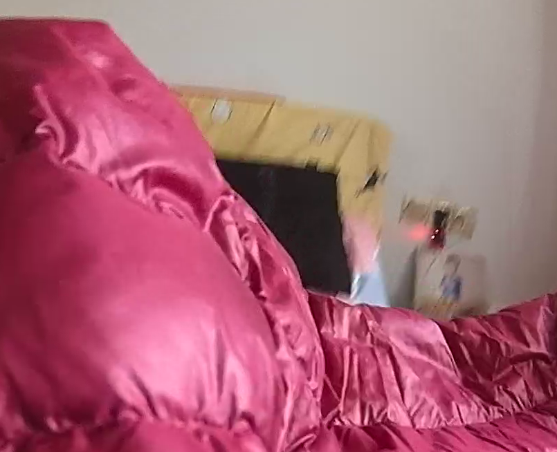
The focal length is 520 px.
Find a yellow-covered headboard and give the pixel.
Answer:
(291,131)

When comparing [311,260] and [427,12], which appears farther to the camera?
[427,12]

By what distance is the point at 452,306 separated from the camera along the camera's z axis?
4.974 ft

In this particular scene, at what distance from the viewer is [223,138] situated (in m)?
1.388

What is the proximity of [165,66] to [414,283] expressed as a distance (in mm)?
966

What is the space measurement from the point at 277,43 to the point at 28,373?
149.6 cm

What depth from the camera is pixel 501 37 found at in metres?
1.487

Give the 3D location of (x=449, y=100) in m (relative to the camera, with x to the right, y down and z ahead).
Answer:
(0.530, -0.402, 1.504)

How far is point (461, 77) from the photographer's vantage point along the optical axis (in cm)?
149.7

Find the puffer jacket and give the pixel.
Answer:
(111,294)

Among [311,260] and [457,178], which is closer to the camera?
[311,260]

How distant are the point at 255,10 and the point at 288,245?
2.539 ft

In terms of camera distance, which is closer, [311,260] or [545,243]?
[311,260]

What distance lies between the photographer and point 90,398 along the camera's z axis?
6.4 cm

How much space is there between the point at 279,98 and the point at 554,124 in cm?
91.5

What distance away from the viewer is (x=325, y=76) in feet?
4.825

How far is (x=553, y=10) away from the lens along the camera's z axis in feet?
4.847

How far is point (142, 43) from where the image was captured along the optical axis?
1.420 m

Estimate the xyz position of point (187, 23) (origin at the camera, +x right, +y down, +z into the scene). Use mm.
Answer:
(-237, -607, 1424)
